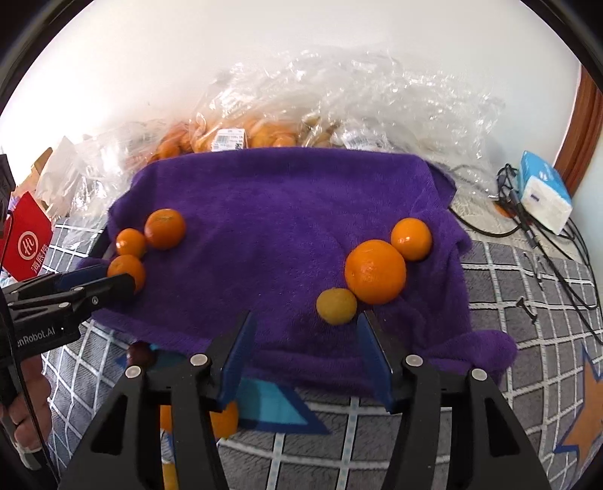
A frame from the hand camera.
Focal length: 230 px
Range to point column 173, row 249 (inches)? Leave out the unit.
7.6
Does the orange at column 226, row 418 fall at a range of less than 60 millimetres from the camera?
no
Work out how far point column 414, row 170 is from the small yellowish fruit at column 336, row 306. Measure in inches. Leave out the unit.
6.3
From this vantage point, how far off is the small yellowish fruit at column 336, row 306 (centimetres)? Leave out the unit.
13.9
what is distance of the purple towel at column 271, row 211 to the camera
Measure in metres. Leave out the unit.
0.215
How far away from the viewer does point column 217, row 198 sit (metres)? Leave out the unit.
0.233
